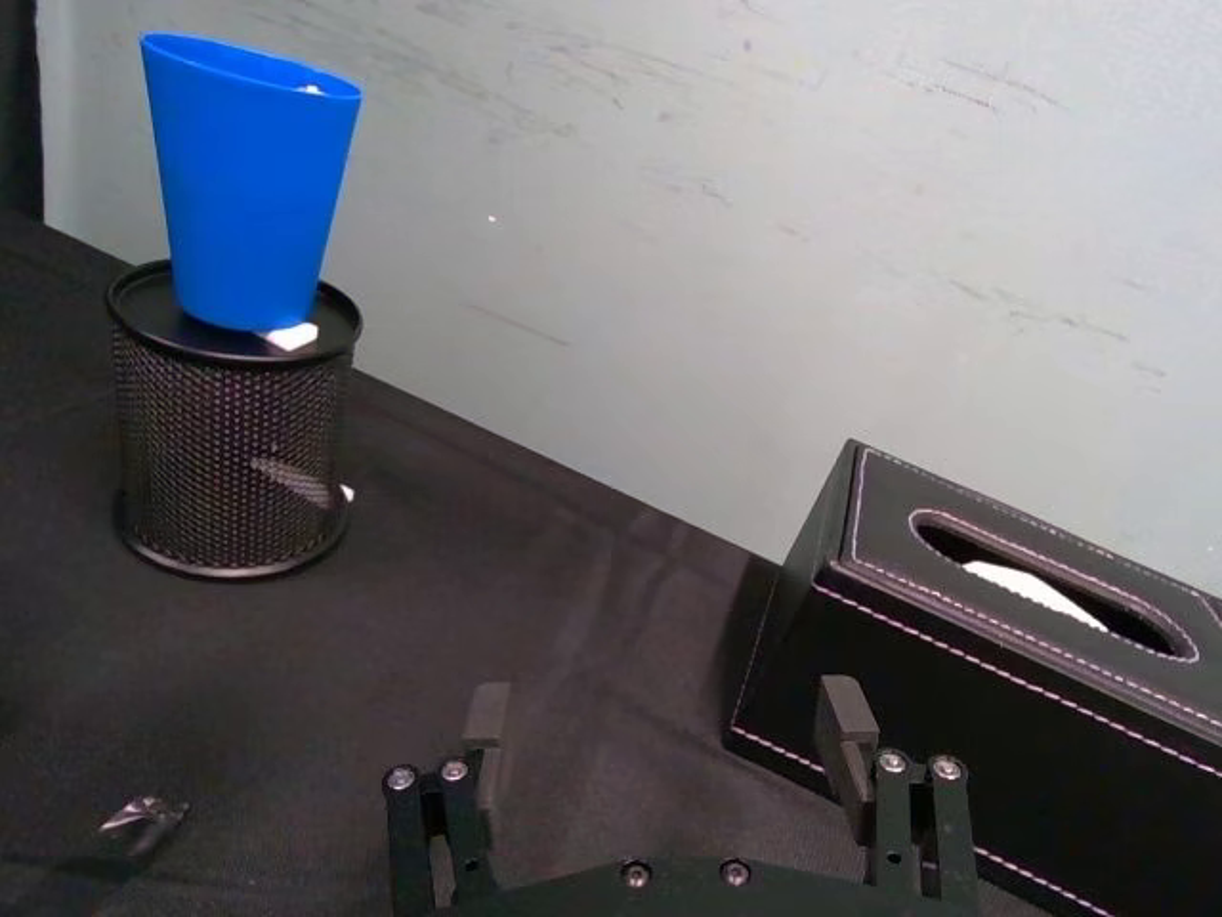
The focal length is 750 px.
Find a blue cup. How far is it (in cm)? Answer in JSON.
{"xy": [252, 125], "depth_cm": 21.6}
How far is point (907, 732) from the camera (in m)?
0.270
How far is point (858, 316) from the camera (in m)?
0.655
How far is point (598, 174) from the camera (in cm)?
67.5
